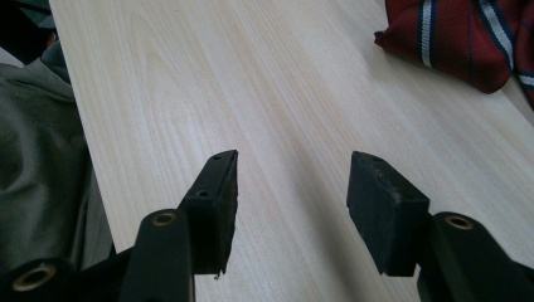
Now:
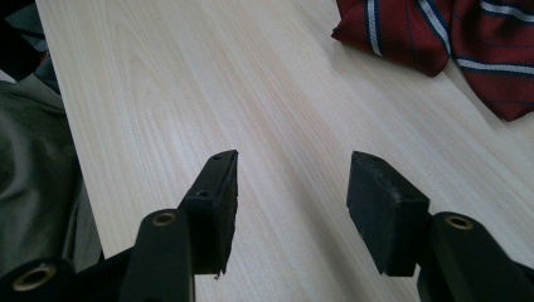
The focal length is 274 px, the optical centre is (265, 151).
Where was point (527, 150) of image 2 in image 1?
out of view
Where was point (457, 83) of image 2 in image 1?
[516, 102]
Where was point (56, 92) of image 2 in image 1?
[63, 80]
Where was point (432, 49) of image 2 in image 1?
[493, 64]
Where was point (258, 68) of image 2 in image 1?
[288, 72]
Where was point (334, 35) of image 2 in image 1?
[378, 42]
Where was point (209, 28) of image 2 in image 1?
[234, 22]
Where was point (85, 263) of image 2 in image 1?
[95, 258]
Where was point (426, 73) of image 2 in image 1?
[481, 90]
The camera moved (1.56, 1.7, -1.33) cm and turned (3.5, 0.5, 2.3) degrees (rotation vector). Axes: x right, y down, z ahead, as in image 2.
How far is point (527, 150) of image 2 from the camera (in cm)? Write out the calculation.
Match in image 1: out of view, so can't triangulate
Estimated depth ~ 13.6 cm
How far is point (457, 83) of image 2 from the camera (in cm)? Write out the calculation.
Match in image 1: (516, 102)
Lens distortion: small
Corrected for the turn = (516, 102) rotated by (-3.5, -0.5, -2.3) degrees = (507, 110)
Shift in x = 507 - 457 = 50 px
Pixels from centre = 507 - 265 = 242 px
Depth = (focal length * move right - pixels from centre * move ahead) / shift = (274 * 1.56 - 242 * (-1.33)) / 50 = (427.44 - (-321.86)) / 50 = 749.3 / 50 = 15.0 cm
